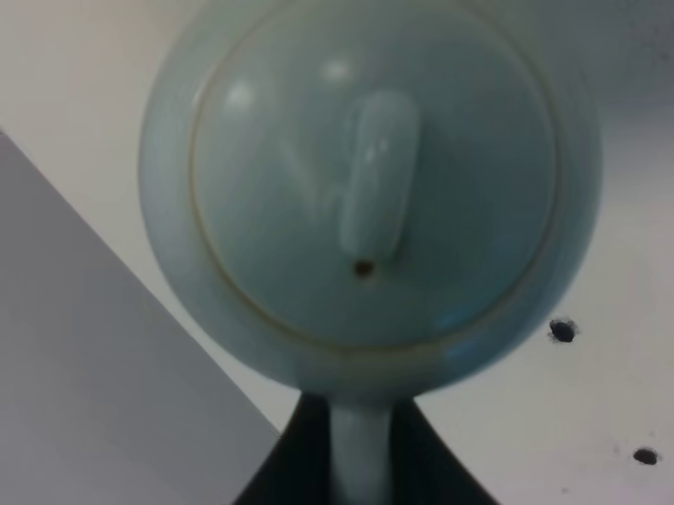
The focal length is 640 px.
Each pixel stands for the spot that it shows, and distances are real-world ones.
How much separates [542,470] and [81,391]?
25.9cm

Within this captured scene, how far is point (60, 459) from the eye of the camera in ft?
1.224

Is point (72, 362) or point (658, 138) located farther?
point (72, 362)

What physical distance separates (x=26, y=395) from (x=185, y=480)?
4.18 inches

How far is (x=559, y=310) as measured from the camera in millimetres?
212

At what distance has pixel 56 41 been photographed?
23.4cm

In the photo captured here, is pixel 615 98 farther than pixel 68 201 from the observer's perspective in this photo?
No

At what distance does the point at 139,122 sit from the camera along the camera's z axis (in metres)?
0.242

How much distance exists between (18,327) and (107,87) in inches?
7.62

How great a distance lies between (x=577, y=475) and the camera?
0.272 meters

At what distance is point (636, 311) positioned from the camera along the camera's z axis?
0.650 ft

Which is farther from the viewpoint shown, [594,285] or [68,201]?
[68,201]

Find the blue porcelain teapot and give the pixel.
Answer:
(378, 189)

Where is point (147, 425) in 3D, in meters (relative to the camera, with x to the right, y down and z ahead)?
(-0.114, 0.106, 0.390)

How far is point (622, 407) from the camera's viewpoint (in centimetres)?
23.0

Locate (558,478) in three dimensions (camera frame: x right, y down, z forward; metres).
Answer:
(0.097, 0.099, 0.281)

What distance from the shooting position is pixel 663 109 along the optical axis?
0.501 feet

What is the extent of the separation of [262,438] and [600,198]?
280 mm
